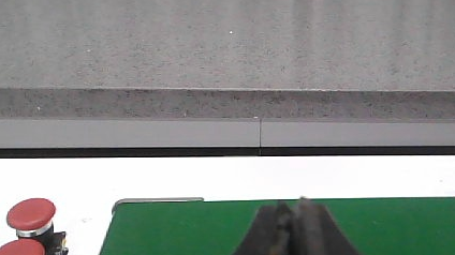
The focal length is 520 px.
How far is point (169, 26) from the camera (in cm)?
78.7
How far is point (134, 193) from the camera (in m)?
0.590
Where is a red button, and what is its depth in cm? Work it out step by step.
Position in the image: (33, 212)
Endpoints: (8, 214), (54, 214)
Size in the image = 54 − 8 = 46 px
True size ≈ 3.7 cm
Distance from the camera = focal length × true size ÷ size in the image = 520 × 3.7 ÷ 46 = 41.8 cm
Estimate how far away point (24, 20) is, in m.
0.783
